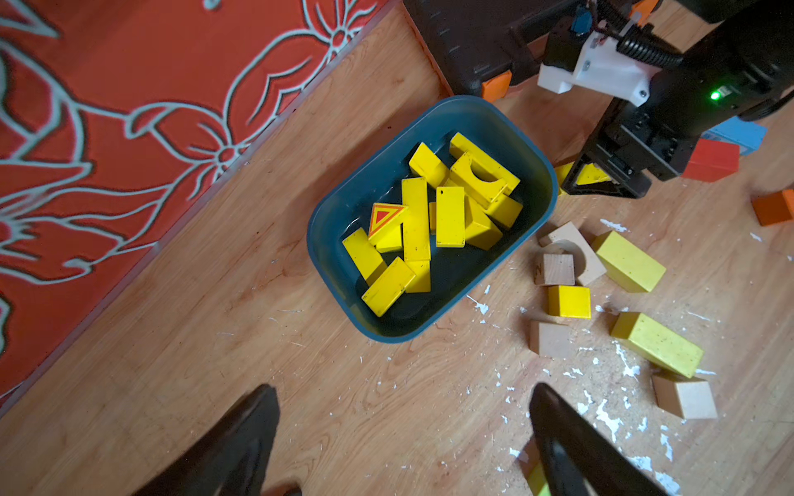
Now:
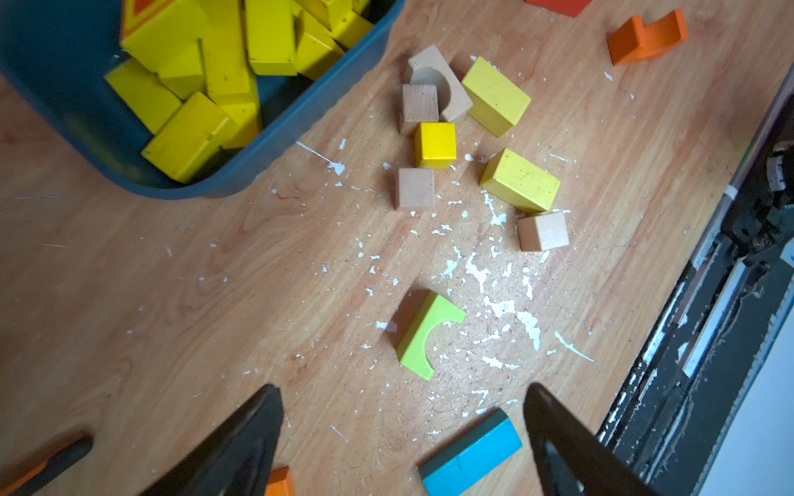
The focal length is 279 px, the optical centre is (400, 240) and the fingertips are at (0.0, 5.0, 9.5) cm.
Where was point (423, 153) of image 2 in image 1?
[560, 310]
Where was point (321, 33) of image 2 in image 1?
[482, 216]
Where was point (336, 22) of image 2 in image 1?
[490, 202]
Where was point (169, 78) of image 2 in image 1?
[382, 248]
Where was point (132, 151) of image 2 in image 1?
[350, 287]
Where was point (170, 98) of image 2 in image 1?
[377, 256]
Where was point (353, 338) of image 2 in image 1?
[488, 459]
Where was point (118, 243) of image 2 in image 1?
[332, 348]
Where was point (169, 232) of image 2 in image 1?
[362, 345]
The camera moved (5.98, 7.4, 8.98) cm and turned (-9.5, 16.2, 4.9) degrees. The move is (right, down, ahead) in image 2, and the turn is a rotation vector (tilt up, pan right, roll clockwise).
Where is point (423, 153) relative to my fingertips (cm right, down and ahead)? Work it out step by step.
Same point in image 1: (560, 310)
Lens distortion: small, but non-square pixels can throw off triangulation
Depth ~ 23.0 cm
Right of the camera ~ 1.9 cm
Down from the camera ~ -6.8 cm
From the fingertips = (right, down, depth) - fingertips = (1.9, -6.8, 23.0) - (0.0, 5.0, 9.5) = (1.9, -11.8, 13.5) cm
Would closing now pinch that exact spot? no
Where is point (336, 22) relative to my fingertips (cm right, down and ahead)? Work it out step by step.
Same point in image 1: (490, 202)
Lens distortion: small, but non-square pixels can throw off triangulation
Depth ~ 23.0 cm
Right of the camera ~ -5.3 cm
Down from the camera ~ -16.9 cm
From the fingertips = (right, down, depth) - fingertips = (-5.3, -16.9, 23.0) - (0.0, 5.0, 9.5) = (-5.3, -21.9, 13.5) cm
Would closing now pinch that exact spot? no
